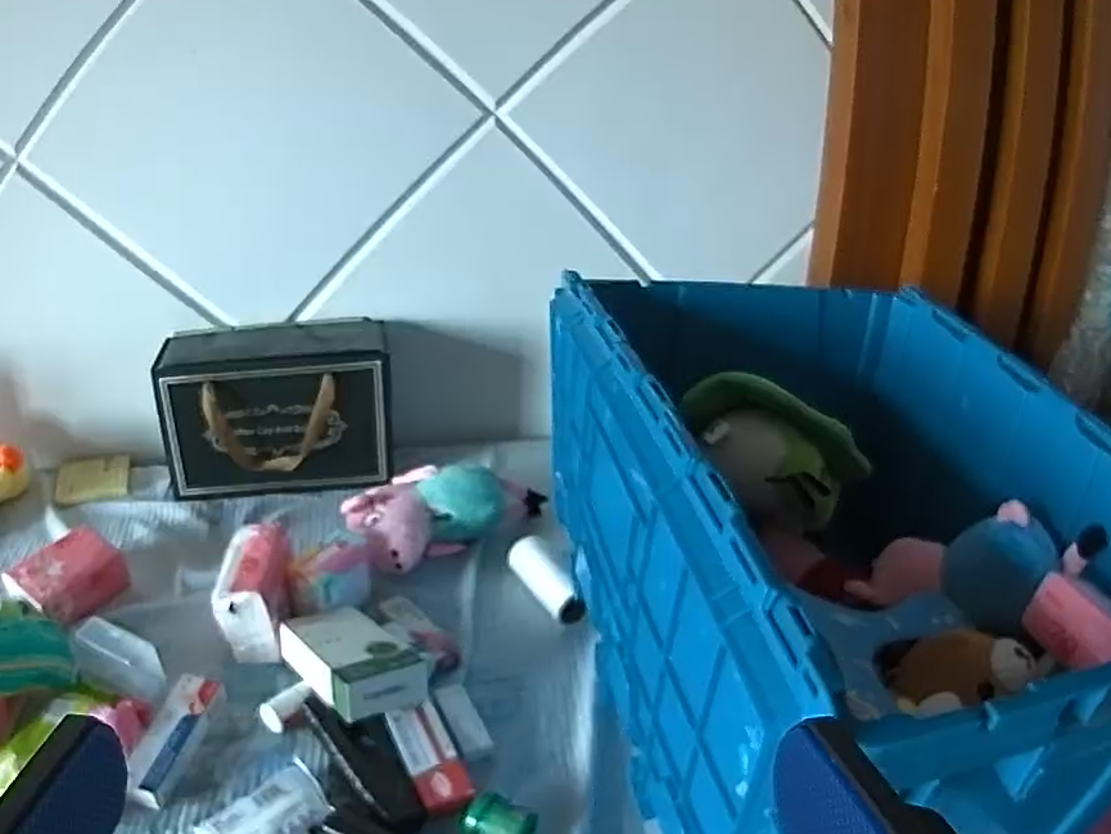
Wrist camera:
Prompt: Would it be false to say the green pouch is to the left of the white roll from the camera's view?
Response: No.

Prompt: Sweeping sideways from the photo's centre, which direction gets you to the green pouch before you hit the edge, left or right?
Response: Left.

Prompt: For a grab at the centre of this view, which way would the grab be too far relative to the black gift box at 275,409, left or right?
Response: Right.

